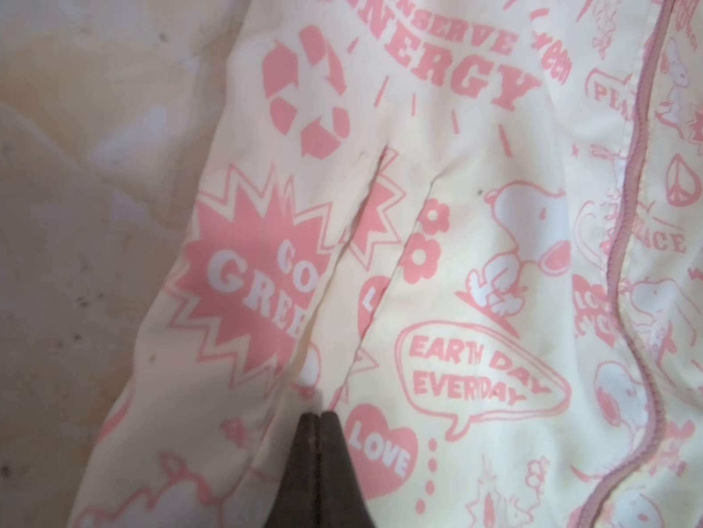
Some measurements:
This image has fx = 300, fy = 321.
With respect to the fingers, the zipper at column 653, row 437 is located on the right.
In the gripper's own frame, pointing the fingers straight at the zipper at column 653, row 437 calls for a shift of 163 mm right and 48 mm down.
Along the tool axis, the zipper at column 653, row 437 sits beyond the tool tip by 29 mm.
